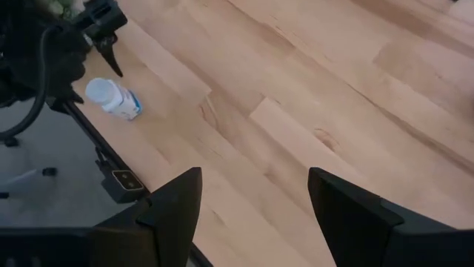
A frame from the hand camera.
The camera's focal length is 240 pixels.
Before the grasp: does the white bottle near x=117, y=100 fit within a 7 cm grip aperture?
yes
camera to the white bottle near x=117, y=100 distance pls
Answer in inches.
roughly 14.7 in
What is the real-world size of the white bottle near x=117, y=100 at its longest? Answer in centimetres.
roughly 9.2 cm
